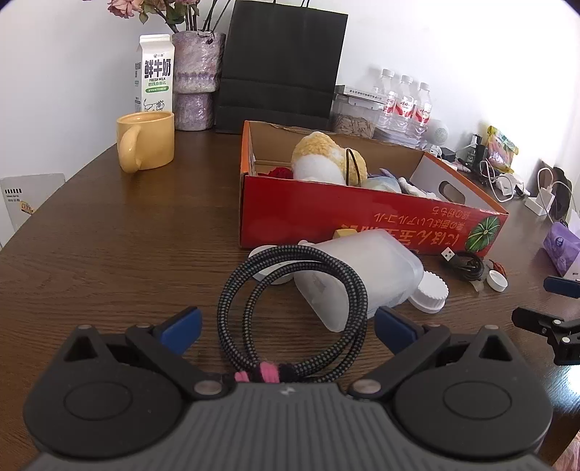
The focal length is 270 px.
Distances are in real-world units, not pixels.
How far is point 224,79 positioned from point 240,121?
108 mm

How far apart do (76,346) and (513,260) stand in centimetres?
49.6

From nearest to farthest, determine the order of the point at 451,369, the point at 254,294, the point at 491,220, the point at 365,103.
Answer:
the point at 451,369 < the point at 254,294 < the point at 491,220 < the point at 365,103

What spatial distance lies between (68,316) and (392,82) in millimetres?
814

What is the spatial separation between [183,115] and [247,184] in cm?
46.9

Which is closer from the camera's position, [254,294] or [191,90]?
[254,294]

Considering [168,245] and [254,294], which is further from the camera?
[168,245]

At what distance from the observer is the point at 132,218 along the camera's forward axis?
0.26 metres

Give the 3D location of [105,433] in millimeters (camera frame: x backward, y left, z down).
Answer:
(-35, 37, 39)

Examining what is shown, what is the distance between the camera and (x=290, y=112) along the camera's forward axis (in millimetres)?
563

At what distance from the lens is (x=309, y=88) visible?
53.4cm

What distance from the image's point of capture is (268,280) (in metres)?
0.18

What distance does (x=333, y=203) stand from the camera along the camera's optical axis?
8.71 inches

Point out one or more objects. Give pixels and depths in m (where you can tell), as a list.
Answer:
- red cardboard box (362, 217): 0.234 m
- yellow-white plush toy (319, 159): 0.281 m
- yellow mug (146, 139): 0.331 m
- frosted plastic jar (384, 261): 0.193 m
- coiled black braided cable (357, 300)

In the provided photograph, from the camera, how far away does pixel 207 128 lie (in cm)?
58.3

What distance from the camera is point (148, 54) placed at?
15.31 inches

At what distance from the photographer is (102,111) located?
572mm

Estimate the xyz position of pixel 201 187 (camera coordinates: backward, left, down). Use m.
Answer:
(-0.335, 0.112, -0.071)
